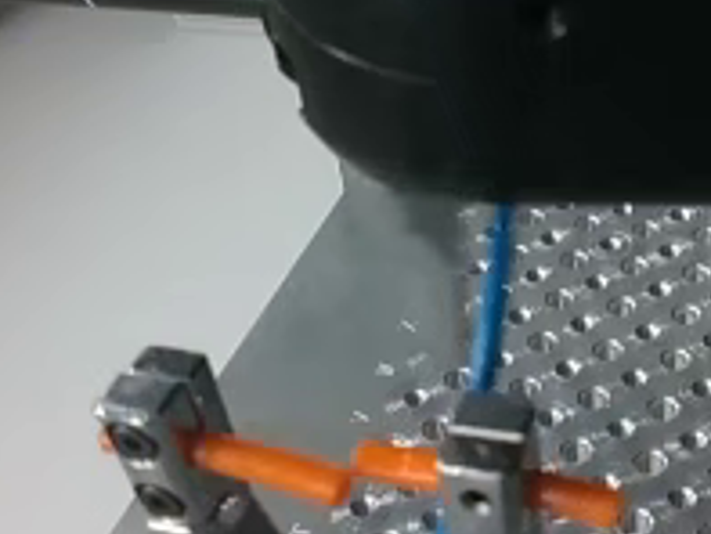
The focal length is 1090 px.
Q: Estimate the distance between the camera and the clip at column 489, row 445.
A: 7.4 centimetres
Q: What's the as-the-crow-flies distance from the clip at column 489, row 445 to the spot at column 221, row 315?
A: 141.0 centimetres
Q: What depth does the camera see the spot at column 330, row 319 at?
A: 35.0 centimetres
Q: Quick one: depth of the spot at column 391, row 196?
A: 39.7 centimetres
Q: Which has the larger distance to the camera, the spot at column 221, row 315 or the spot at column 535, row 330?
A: The spot at column 221, row 315
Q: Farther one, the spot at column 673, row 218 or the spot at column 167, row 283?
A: The spot at column 167, row 283
